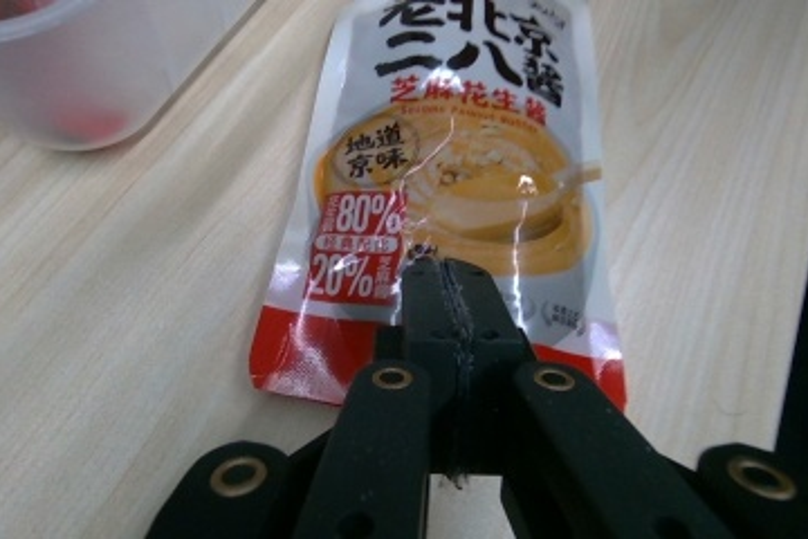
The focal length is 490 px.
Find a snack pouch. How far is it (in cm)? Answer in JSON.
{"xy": [450, 171], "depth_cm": 12.7}
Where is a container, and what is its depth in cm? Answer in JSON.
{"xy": [70, 70], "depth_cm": 10.0}
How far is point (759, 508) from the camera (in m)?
0.05
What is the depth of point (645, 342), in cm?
14.0
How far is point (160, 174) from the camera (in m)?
0.14
